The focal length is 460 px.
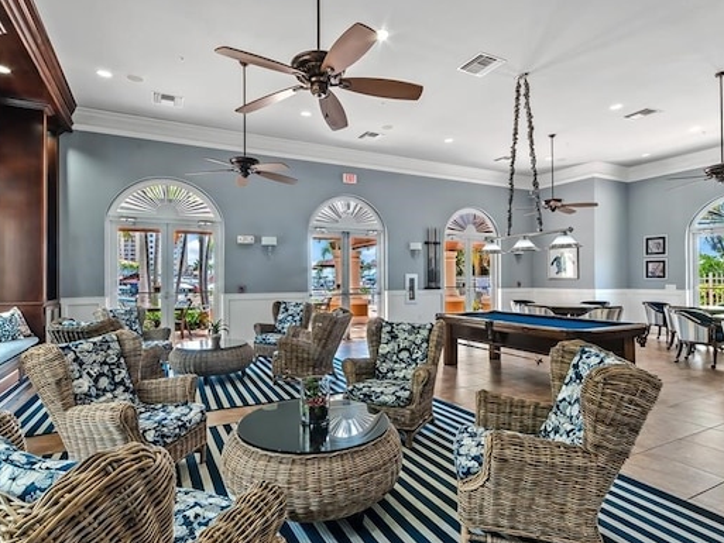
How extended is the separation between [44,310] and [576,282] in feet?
32.9

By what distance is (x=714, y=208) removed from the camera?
9.00 metres

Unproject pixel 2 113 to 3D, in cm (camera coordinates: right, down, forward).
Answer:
(-455, -200, 564)

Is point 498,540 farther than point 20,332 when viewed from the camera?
No

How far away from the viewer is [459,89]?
584 cm

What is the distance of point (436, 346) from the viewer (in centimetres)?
391

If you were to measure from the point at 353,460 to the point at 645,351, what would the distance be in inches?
281

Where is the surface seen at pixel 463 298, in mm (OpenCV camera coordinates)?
(2312, 606, 10482)

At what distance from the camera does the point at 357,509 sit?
2.36 meters

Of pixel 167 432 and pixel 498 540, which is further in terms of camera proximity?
pixel 167 432

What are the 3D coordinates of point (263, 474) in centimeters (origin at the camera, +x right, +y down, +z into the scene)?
(-50, 102, 231)

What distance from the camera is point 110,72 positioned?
5276 millimetres

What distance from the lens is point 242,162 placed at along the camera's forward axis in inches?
216

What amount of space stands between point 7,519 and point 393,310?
8.60 m

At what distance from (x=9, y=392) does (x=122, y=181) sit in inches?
135

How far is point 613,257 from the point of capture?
10.2 meters

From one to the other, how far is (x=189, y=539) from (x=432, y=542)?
1.30 m

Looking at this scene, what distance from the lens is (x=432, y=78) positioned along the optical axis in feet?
17.9

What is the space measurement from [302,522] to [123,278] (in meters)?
6.04

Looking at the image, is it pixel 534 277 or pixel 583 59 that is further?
pixel 534 277

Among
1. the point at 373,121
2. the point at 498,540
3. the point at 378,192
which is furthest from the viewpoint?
the point at 378,192

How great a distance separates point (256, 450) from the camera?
7.85 ft

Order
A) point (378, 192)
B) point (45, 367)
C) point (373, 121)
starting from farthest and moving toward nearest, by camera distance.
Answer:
point (378, 192) > point (373, 121) > point (45, 367)
